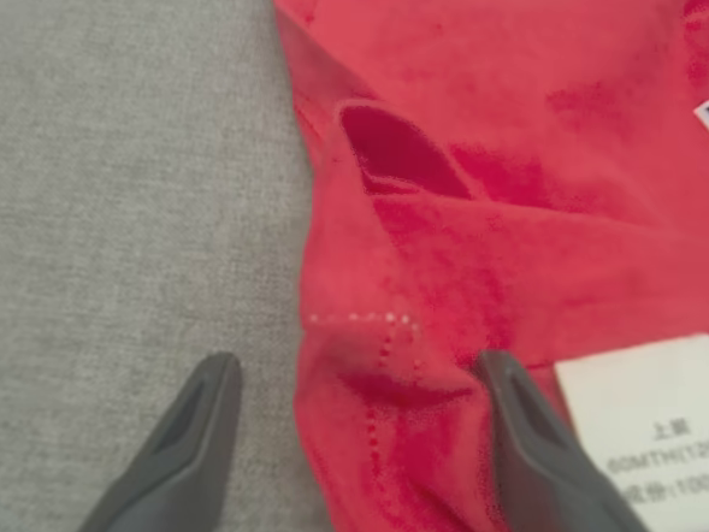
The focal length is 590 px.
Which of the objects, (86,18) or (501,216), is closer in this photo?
(501,216)

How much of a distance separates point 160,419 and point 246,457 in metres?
0.015

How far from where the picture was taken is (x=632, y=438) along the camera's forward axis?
0.091m

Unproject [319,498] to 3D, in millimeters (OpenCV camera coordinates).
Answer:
(-6, 37, 91)

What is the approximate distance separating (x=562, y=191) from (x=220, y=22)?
11.0 centimetres

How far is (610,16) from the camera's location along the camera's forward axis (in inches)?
6.82

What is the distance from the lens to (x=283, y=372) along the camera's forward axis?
10.3 cm

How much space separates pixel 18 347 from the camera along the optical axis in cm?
10.0

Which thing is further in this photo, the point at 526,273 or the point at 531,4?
the point at 531,4

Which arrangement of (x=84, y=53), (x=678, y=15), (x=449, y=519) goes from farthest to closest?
(x=678, y=15), (x=84, y=53), (x=449, y=519)

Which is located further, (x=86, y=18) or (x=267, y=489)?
(x=86, y=18)

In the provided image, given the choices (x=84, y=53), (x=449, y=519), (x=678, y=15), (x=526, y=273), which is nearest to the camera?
(x=449, y=519)

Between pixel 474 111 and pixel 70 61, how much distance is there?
0.102 m

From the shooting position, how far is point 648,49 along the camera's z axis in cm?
17.1

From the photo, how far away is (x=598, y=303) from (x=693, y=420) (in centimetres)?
2.8

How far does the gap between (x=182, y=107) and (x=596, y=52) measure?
4.32 inches

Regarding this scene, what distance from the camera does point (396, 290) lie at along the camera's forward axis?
0.298ft

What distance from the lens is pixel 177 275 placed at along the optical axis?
0.374 ft

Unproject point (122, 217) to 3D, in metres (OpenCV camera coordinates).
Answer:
(-0.047, -0.010, 0.122)

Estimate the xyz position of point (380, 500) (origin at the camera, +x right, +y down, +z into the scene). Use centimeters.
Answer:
(0.4, 3.6, 8.7)

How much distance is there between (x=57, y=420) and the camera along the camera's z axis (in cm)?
9.3

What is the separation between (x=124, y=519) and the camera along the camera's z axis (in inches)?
2.70

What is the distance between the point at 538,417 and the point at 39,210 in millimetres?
102
